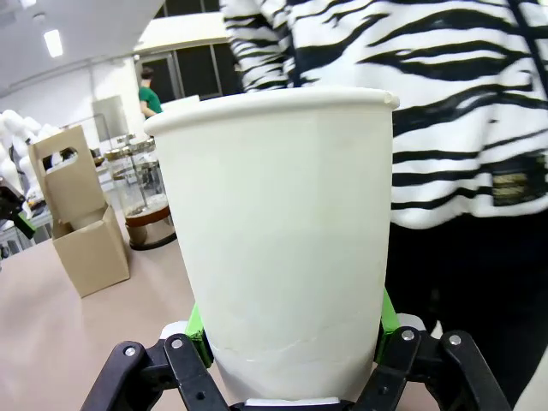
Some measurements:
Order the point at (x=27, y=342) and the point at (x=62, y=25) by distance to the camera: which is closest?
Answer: The point at (x=27, y=342)
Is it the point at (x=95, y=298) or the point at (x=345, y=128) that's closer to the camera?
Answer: The point at (x=345, y=128)
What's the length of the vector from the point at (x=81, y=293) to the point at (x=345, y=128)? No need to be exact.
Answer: 43 cm
